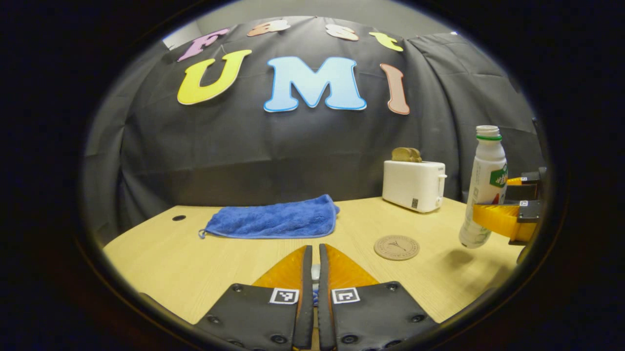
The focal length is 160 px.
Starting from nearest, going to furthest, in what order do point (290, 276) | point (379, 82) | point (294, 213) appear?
point (290, 276) < point (294, 213) < point (379, 82)

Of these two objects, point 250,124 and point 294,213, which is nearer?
point 294,213

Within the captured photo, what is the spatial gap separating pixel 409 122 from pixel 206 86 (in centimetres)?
95.3

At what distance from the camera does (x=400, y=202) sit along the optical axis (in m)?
0.505

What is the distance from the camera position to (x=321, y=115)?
0.546 m

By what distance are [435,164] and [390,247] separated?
0.329 metres

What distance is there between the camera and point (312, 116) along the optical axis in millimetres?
541

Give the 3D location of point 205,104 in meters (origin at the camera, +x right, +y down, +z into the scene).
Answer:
(-0.445, -0.341, 0.445)

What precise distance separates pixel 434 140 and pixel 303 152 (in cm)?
72.6

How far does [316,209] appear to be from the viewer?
1.444 ft

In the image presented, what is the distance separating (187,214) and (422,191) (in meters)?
0.837

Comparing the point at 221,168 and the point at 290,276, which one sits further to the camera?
the point at 221,168

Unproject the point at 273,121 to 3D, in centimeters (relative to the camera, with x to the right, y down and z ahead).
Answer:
(-15.4, -23.7, 52.3)

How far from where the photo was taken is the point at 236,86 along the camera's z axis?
46.6cm

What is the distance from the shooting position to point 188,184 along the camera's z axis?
0.499 m

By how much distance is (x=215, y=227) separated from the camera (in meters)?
0.330

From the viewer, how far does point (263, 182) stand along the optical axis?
0.561 meters

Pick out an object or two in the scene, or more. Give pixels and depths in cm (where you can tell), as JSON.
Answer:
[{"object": "round brown coaster", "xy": [397, 247], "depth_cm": 26.3}, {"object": "bottle", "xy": [485, 181]}, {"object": "blue towel", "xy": [274, 220], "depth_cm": 38.6}, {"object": "white toaster", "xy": [414, 185], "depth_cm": 43.6}, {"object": "wooden table", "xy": [171, 263]}]
